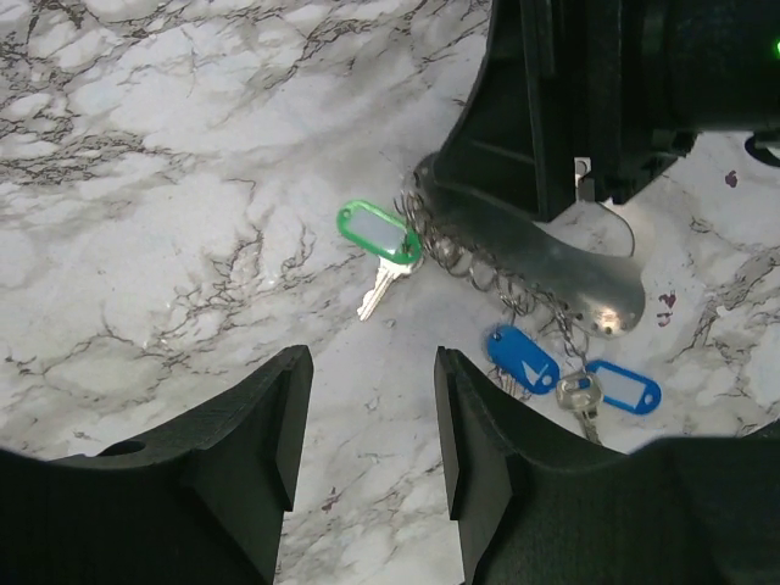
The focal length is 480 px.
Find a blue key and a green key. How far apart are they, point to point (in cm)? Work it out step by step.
Blue key: at (513, 352), depth: about 26.2 cm
Green key: at (380, 232), depth: about 26.0 cm
Offset across the image: about 9.8 cm
Depth offset = 26.2 - 26.0 = 0.2 cm
Straight-line distance = sqrt(offset across the image^2 + depth offset^2) = sqrt(9.8^2 + 0.2^2) = 9.8 cm
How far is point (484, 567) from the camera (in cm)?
8.0
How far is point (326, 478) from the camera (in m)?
0.26
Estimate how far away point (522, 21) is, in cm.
15.3
